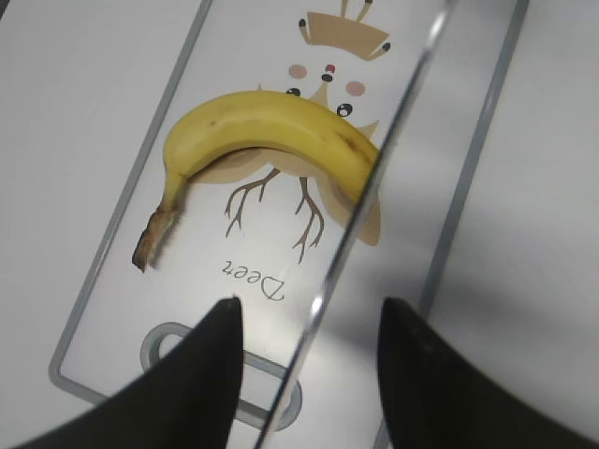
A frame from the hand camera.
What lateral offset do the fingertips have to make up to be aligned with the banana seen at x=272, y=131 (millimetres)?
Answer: 22 mm to the left, roughly.
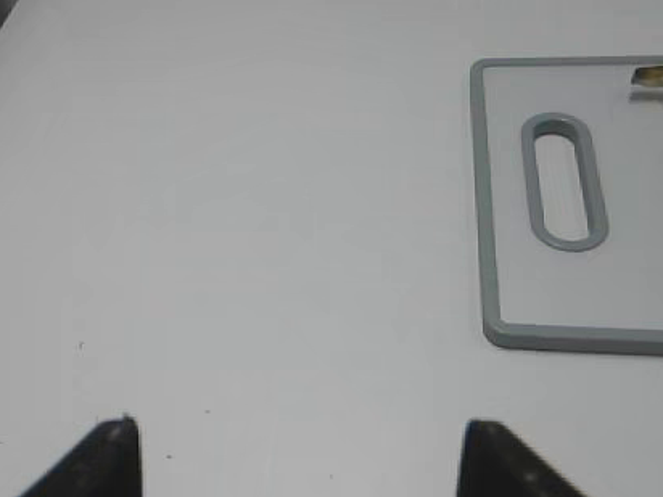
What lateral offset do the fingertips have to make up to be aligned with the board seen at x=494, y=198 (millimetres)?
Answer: 118 mm to the right, roughly.
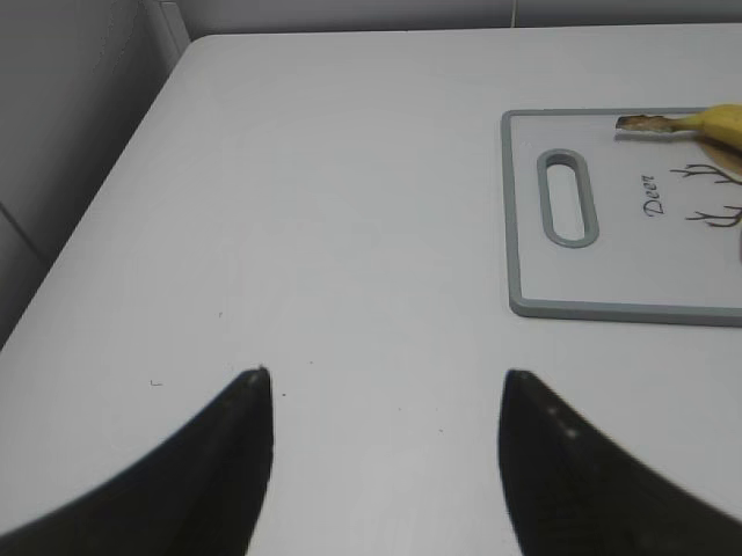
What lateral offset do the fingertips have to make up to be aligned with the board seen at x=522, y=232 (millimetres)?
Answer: 111 mm to the right, roughly.
